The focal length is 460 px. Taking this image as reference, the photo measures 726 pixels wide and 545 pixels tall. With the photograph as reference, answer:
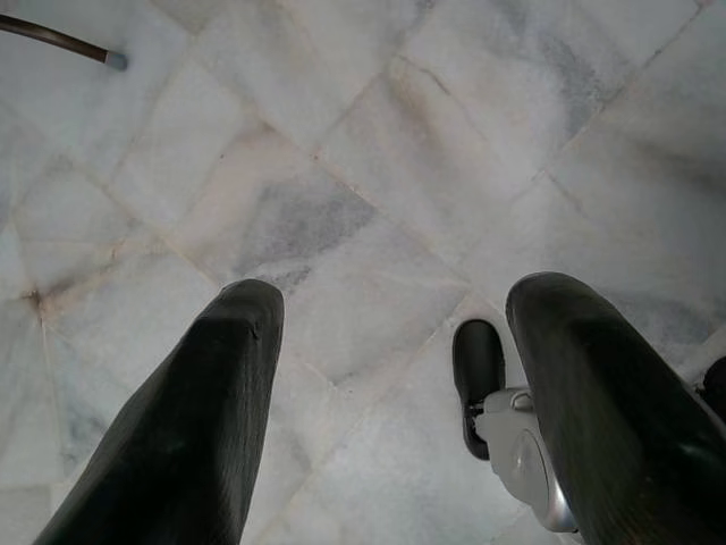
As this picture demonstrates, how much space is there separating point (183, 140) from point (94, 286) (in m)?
0.28

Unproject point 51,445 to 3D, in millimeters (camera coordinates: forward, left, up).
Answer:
(762, 531, -285)

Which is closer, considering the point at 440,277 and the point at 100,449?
the point at 100,449

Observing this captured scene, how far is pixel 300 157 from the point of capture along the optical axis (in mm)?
693

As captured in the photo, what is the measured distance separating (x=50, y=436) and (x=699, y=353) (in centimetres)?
100.2

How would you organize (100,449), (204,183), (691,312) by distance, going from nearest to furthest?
(100,449), (691,312), (204,183)

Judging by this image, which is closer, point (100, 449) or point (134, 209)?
point (100, 449)

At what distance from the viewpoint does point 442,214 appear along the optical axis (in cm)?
66.5

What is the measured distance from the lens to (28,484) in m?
0.77

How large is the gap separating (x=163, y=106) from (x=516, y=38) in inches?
21.36

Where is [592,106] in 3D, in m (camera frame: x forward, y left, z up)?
(0.640, -0.308, 0.233)

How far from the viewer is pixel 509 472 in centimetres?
40.0

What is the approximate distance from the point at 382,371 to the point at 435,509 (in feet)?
0.69

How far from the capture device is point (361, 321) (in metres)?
0.68

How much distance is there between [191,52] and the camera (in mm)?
716

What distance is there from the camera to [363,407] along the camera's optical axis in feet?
2.23

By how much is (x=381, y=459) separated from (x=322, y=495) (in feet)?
0.35

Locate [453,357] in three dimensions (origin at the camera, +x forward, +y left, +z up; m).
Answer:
(0.657, -0.117, -0.118)

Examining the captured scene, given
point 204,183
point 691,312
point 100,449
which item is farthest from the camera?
point 204,183

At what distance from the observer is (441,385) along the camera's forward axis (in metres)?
0.67

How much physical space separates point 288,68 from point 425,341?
456mm

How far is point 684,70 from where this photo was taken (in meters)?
0.63

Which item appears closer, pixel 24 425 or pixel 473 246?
pixel 473 246
